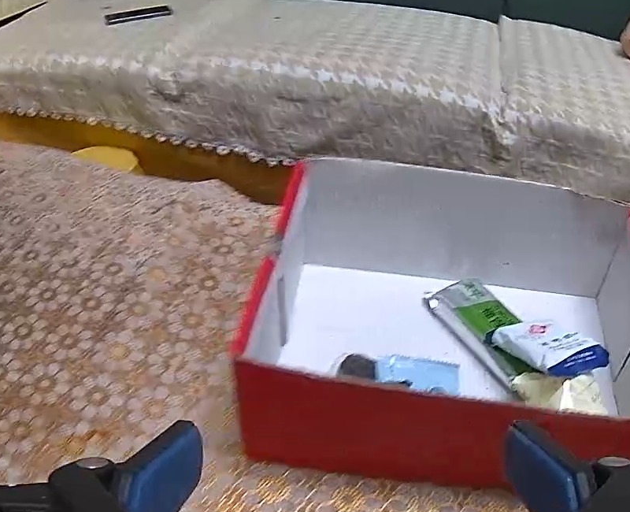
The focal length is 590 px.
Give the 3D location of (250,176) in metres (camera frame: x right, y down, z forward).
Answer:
(-0.128, -0.159, 1.166)

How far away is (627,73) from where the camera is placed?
112.7 cm

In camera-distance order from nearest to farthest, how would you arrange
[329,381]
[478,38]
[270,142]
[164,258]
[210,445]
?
[329,381], [210,445], [164,258], [270,142], [478,38]

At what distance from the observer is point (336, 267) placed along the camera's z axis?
0.520 meters

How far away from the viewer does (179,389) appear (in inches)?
16.57

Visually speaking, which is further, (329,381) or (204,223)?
(204,223)

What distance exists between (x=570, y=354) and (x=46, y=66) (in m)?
1.175

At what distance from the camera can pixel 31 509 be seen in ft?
0.285

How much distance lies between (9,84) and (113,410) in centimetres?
107.2

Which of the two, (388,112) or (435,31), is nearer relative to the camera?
(388,112)

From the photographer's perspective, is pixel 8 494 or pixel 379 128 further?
pixel 379 128

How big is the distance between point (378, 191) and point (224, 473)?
0.806 ft

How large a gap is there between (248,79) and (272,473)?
0.834 m

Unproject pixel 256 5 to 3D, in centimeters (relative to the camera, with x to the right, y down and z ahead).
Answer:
(-15.3, -62.7, 137.9)

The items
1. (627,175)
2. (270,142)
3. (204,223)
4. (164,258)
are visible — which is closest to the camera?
(164,258)

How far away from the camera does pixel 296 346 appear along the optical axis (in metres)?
0.452

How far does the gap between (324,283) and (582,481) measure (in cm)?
41.4

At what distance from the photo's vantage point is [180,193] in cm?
60.8

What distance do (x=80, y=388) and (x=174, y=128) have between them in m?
0.819

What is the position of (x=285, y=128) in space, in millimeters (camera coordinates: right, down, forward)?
(-56, -239, 1085)

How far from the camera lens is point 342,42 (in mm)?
1144

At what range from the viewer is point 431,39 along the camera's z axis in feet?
3.916

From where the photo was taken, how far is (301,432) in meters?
0.338
